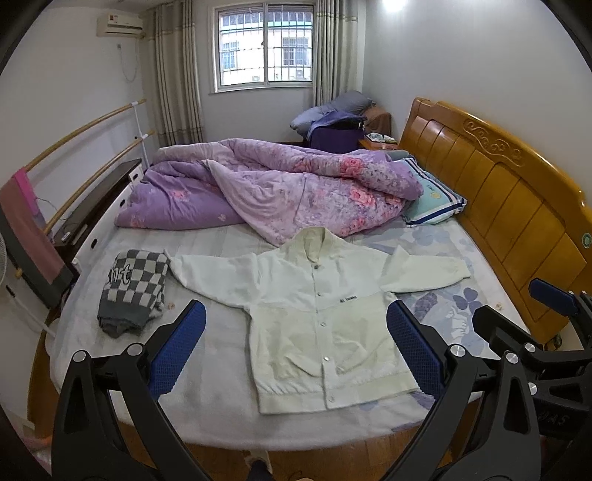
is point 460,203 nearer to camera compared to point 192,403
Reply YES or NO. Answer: NO
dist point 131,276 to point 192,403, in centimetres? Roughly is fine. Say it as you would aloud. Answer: fifty-two centimetres
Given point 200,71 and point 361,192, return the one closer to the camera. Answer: point 361,192
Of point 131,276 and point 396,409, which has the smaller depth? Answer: point 396,409
